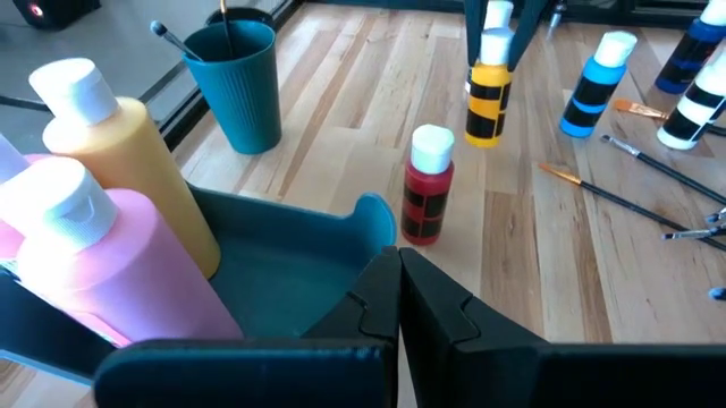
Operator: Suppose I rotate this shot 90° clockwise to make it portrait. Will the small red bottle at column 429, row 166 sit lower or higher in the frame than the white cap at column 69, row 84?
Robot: lower
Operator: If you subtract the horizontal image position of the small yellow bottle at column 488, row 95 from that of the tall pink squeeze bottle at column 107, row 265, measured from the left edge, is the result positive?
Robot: no
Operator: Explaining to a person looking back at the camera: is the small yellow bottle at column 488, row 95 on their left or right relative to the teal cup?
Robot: left
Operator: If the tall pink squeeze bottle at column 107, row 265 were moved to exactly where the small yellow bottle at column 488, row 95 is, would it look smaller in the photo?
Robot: yes
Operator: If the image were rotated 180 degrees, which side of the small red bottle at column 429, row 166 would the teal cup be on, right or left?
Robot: right
